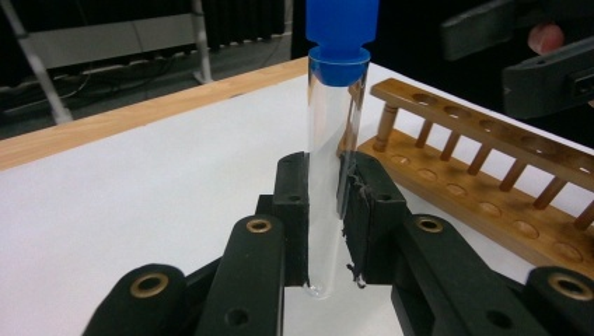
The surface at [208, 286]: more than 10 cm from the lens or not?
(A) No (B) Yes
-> A
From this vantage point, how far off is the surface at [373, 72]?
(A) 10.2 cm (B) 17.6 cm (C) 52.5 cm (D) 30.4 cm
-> C
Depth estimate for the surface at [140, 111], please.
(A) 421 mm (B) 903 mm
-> A
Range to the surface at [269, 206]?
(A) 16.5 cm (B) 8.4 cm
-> B
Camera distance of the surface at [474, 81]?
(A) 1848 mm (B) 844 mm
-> B
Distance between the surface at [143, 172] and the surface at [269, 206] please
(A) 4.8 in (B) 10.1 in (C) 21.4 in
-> B
